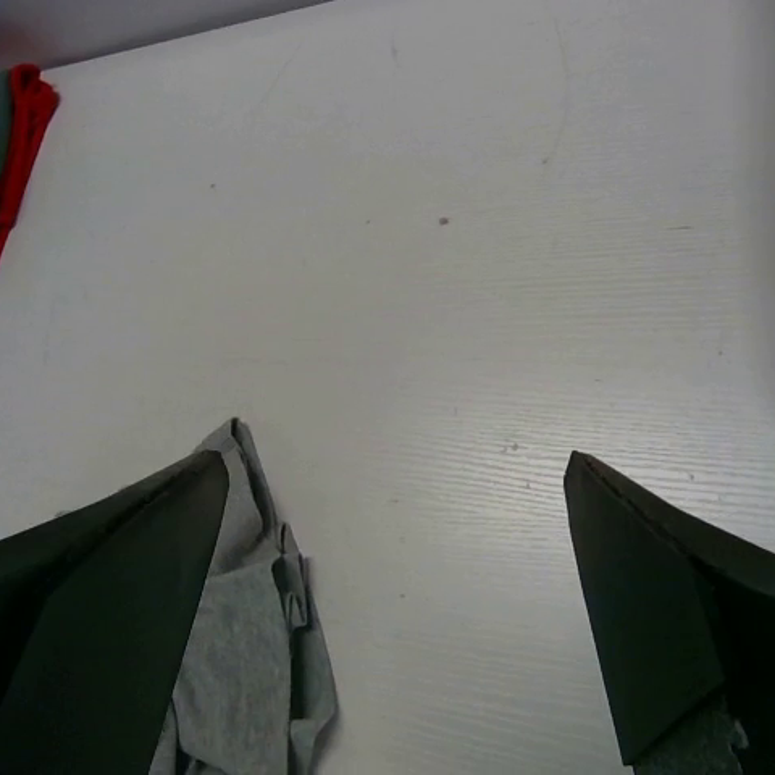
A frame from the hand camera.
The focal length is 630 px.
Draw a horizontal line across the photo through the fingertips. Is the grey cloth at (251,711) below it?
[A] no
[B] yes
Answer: [B] yes
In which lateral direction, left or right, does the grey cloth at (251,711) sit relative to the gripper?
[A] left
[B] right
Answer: [A] left
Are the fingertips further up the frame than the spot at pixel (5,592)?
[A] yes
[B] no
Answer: [A] yes
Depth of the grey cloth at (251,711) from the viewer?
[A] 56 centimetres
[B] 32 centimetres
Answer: [B] 32 centimetres
